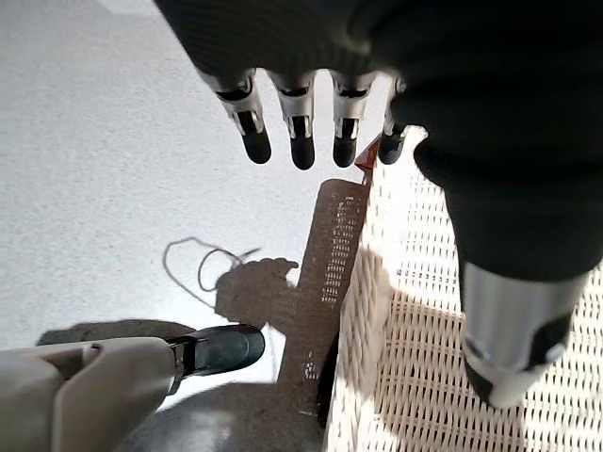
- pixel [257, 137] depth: 152 millimeters
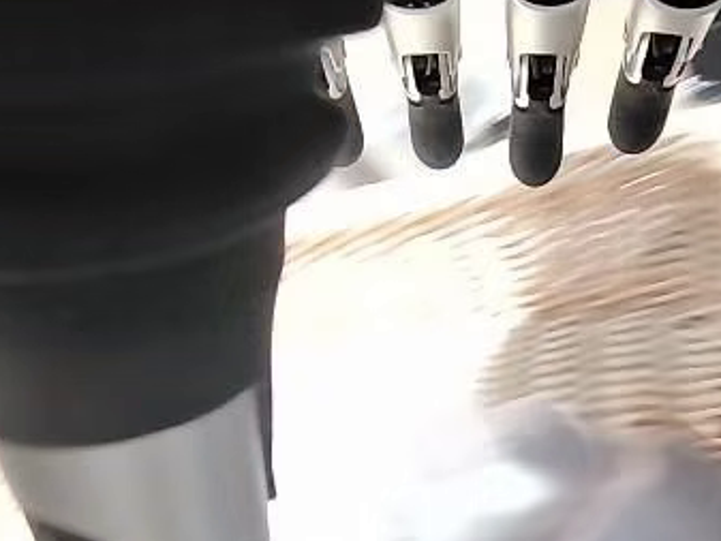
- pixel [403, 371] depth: 266 millimeters
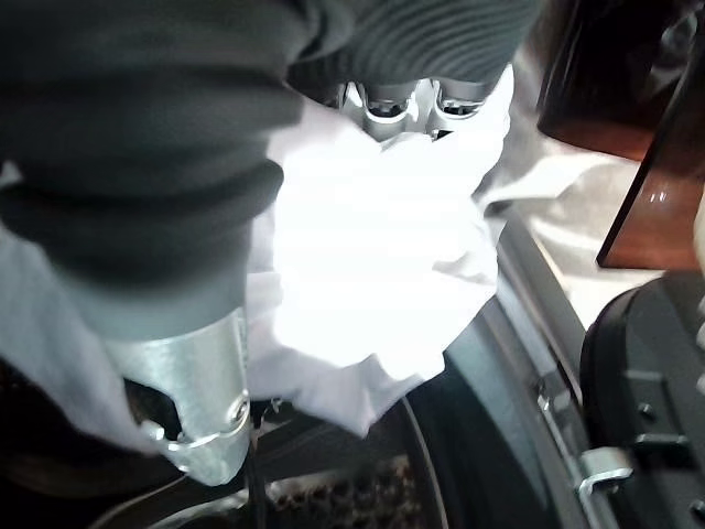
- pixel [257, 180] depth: 61 millimeters
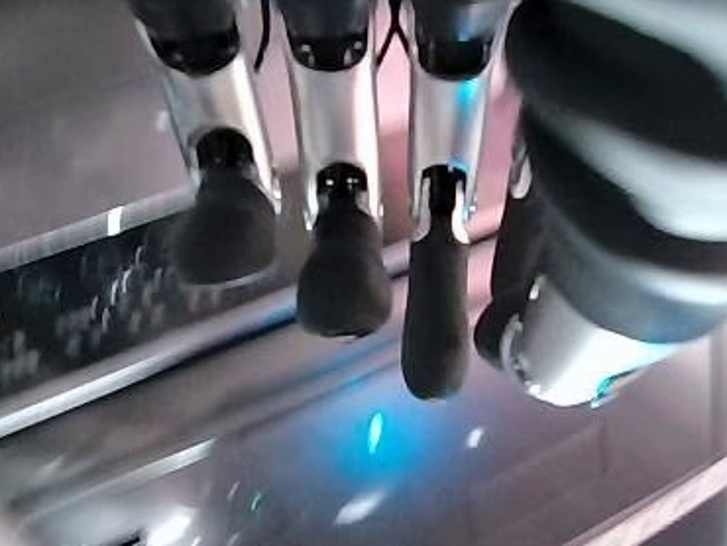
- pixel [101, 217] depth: 403 millimeters
